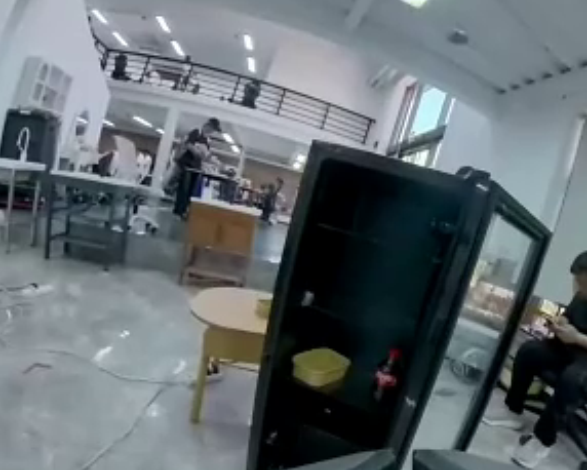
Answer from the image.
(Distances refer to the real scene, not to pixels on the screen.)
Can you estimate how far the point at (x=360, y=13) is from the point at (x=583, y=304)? 2860 millimetres.
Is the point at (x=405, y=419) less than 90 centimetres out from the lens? Yes.
